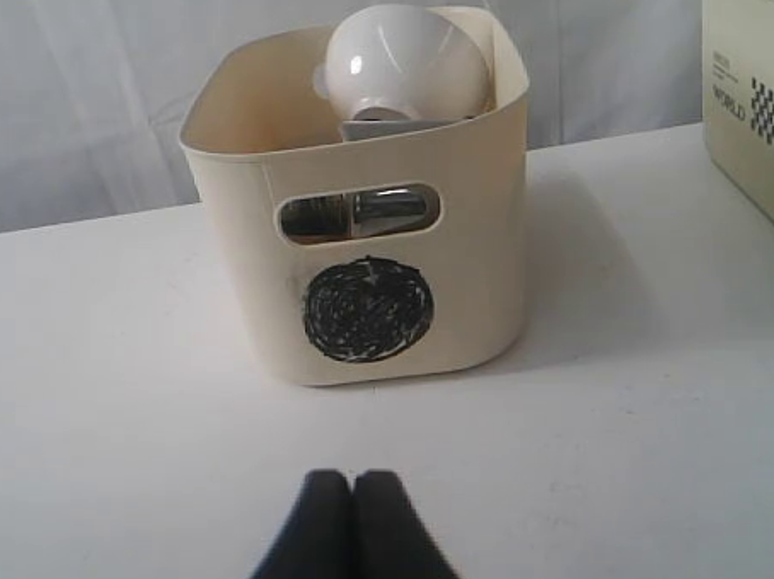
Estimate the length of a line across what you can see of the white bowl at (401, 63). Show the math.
Physical size ≈ 10.2 cm
Edges: (326, 63), (485, 63)
Size in the image = 485 - 326 = 159 px
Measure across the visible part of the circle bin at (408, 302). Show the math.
Physical size ≈ 15.4 cm
Edges: (213, 225), (523, 177)
Size in the image = sqrt((523 - 213)^2 + (225 - 177)^2) = 314 px
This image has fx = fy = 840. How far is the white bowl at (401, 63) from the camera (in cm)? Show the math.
Distance = focal length * physical size / size in the image = 840 * 10.2 / 159 = 53.9 cm
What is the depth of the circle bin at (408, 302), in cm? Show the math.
Distance = focal length * physical size / size in the image = 840 * 15.4 / 314 = 41.2 cm
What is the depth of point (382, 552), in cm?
9.1
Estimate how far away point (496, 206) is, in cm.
40.0
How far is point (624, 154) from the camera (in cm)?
67.8
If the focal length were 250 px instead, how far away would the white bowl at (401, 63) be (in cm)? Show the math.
Distance = focal length * physical size / size in the image = 250 * 10.2 / 159 = 16.0 cm
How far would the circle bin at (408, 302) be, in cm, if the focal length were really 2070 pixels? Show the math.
Distance = focal length * physical size / size in the image = 2070 * 15.4 / 314 = 101.5 cm
